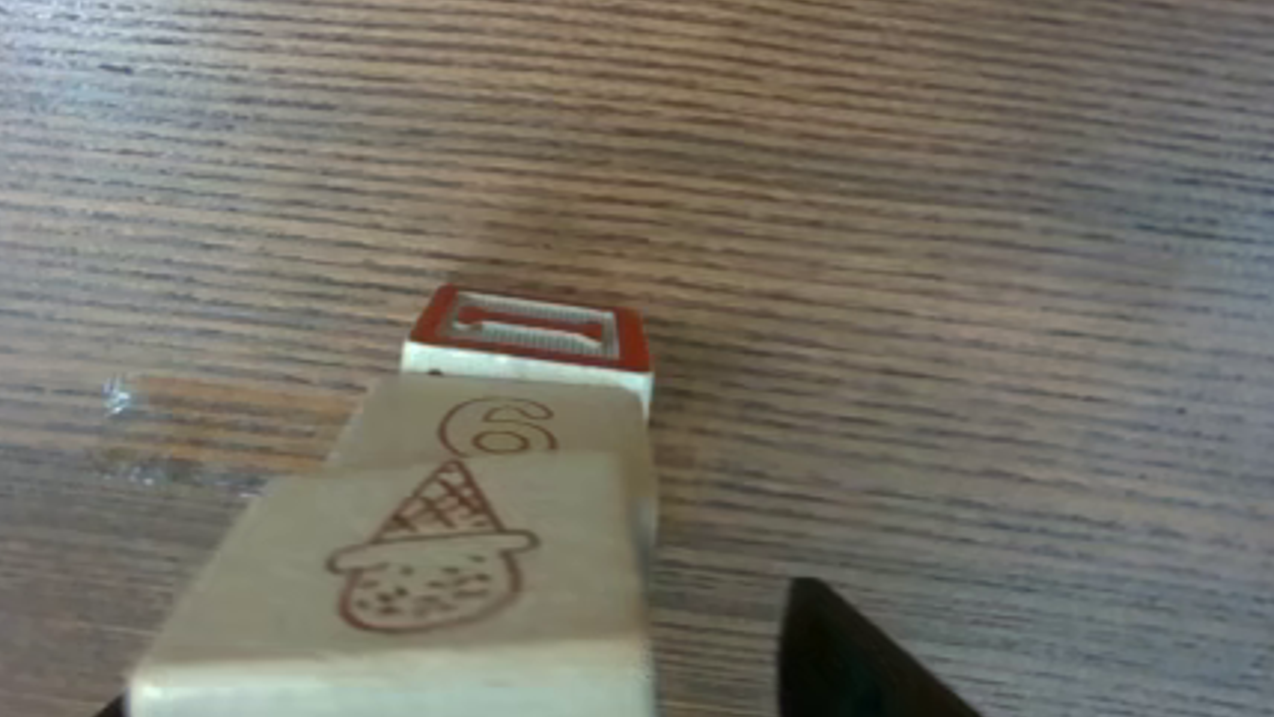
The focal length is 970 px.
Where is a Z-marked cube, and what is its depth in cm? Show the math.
Pixel: (397, 661)
Edges: (165, 629), (644, 629)
Apparent span = 644 − 165 = 479 px
Physical span ≈ 3.1 cm
Depth = focal length × physical span / apparent span = 970 × 3.1 / 479 = 6.3 cm
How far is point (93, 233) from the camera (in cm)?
14.4
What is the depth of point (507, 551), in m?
0.071
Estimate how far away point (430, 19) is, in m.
0.135
